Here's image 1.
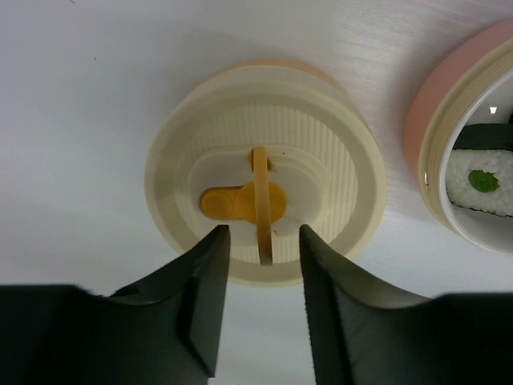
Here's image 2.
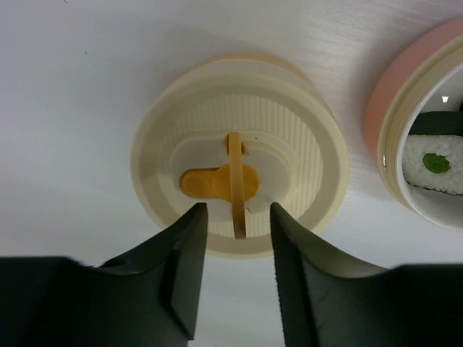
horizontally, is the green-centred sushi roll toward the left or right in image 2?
Right.
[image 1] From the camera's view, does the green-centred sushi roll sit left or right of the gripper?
Right.
